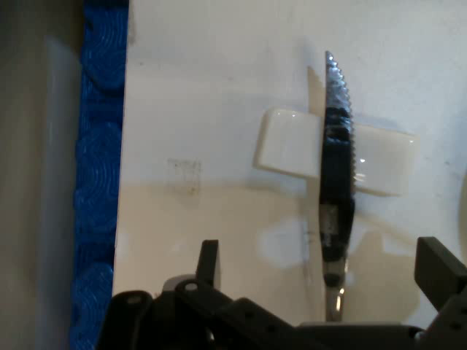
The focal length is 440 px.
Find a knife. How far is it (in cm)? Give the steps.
Location: (336, 189)
Opposite edges: (319, 186), (354, 186)
Span in pixels = 354 - 319 = 35 px
Physical span ~ 1.7 cm
Depth = focal length * physical span / span in pixels = 440 * 1.7 / 35 = 21.4 cm
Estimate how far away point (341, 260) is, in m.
0.23
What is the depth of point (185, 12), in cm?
24.6
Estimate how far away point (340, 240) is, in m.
0.22
